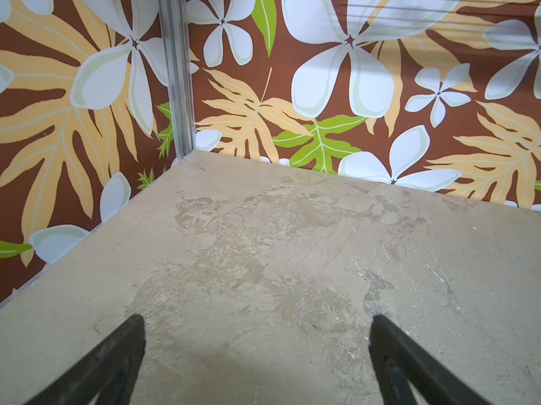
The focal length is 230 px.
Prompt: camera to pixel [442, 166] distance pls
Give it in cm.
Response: 47.5 centimeters

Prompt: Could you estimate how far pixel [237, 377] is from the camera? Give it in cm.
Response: 17.8 centimeters

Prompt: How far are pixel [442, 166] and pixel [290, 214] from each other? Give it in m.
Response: 0.345 meters

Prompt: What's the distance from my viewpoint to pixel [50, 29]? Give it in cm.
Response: 23.5 centimeters

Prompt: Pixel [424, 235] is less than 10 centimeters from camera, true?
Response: No

